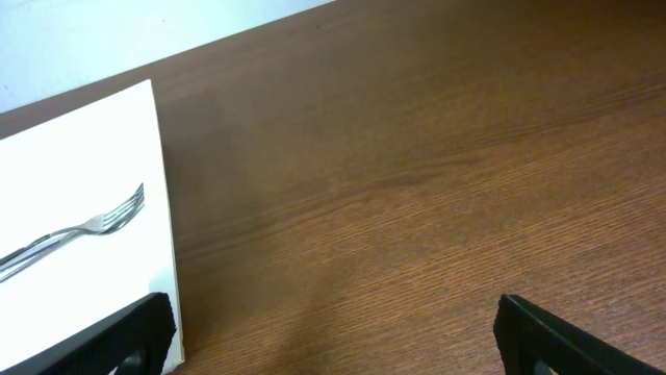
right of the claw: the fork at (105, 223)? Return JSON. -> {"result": false}
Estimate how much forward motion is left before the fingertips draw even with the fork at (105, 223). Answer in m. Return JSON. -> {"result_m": 0.197}
